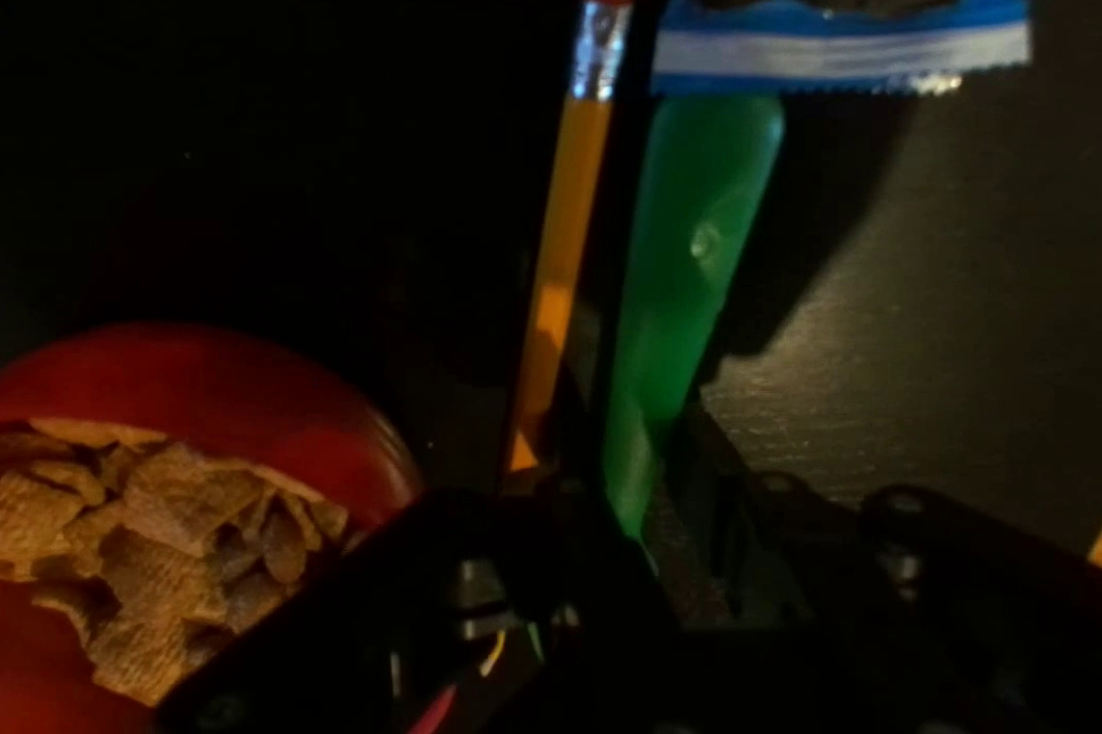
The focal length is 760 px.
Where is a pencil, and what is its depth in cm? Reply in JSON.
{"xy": [570, 209], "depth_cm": 14.4}
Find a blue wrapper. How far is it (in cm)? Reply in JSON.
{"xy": [842, 50], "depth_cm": 11.1}
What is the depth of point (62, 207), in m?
0.151
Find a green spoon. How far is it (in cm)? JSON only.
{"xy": [696, 218], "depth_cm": 12.7}
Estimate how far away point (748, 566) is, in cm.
12.3
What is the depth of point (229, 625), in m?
0.166
